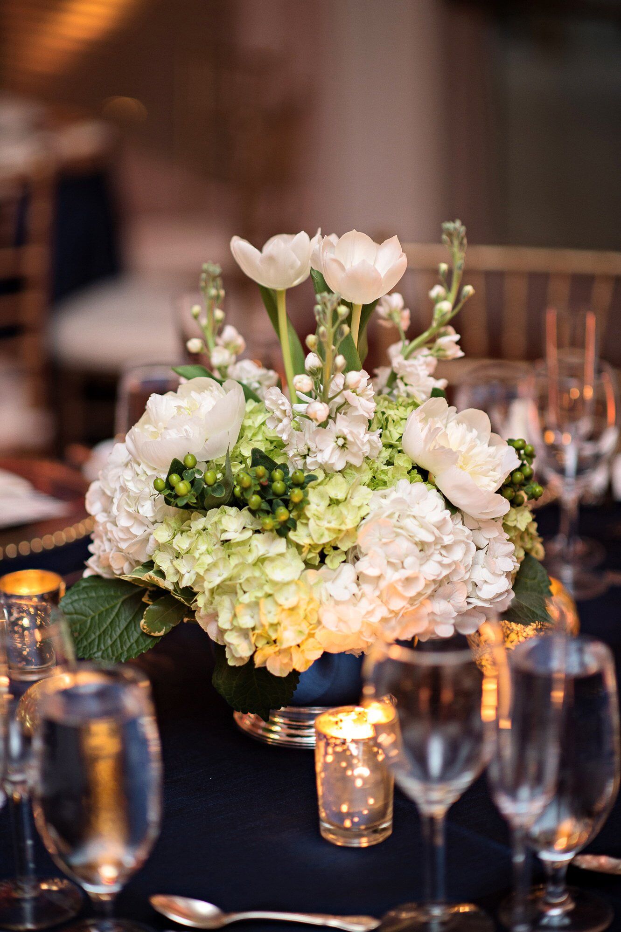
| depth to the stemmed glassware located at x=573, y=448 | 1.62 metres |
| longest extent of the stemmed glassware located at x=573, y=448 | 0.23 metres |
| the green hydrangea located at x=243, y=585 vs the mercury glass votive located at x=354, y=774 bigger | the green hydrangea |
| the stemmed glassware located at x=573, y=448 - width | 0.07 metres |
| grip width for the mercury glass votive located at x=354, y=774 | 0.05 metres |
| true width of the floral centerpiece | 0.37 metres |
